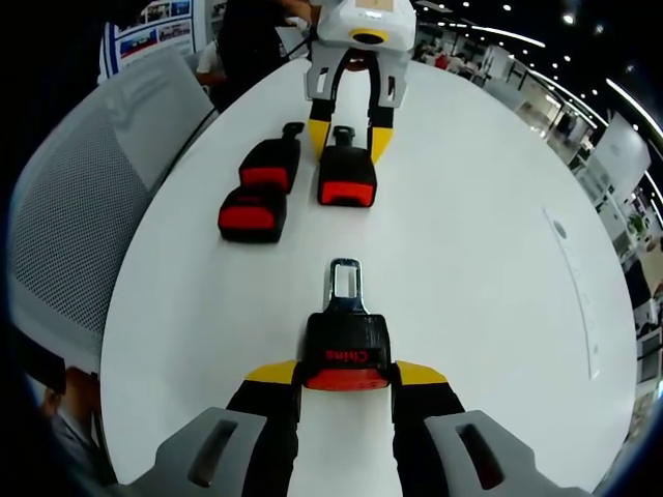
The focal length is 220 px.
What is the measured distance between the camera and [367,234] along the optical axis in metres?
0.190

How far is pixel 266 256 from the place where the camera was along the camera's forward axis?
171mm

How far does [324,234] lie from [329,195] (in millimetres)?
35

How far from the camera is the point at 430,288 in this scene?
0.556ft

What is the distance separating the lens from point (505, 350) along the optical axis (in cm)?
14.4

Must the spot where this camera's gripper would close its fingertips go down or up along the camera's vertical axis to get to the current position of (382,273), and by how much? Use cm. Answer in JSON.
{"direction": "up", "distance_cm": 4.9}

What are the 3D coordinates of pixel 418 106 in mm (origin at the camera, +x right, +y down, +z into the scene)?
(179, -344, 389)

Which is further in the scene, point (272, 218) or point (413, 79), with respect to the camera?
point (413, 79)

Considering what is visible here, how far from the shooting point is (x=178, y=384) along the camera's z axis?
0.361 feet

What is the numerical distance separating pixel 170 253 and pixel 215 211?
6.1 centimetres

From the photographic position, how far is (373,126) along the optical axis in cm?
19.4

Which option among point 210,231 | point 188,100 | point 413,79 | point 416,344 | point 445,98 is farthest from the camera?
point 413,79

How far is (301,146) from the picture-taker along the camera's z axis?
0.821 feet

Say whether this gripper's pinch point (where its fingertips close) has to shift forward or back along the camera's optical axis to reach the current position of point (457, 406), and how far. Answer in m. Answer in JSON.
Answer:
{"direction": "back", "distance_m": 0.066}

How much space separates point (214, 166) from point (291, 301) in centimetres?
20.0

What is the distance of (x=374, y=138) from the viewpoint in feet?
0.660

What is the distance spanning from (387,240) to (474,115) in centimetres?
59.8

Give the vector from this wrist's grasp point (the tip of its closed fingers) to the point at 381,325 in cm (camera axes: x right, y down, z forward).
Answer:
(2.1, -2.2, -0.1)

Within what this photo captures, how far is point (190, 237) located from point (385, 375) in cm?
19.6

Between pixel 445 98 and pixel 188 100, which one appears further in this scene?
pixel 445 98

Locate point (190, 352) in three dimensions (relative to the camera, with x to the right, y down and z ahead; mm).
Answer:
(-110, 70, 125)

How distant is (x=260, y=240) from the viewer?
0.168 metres

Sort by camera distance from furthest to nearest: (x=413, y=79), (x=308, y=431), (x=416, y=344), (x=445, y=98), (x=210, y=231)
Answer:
(x=413, y=79)
(x=445, y=98)
(x=210, y=231)
(x=416, y=344)
(x=308, y=431)

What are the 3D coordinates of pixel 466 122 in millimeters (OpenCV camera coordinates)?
(312, -329, 395)

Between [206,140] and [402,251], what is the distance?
319 mm

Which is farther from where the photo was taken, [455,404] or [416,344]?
[416,344]

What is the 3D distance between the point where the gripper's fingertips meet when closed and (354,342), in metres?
0.019
